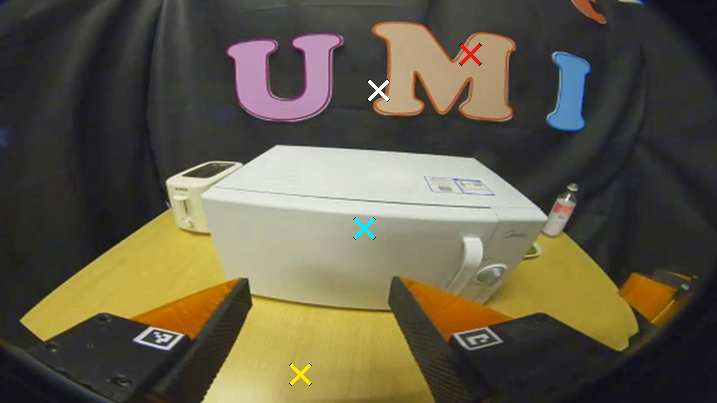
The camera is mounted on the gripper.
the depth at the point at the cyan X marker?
29 cm.

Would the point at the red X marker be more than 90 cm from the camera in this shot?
No.

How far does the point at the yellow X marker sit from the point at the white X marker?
65 cm.

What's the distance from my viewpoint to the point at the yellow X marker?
28 cm.

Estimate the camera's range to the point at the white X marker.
61 cm.

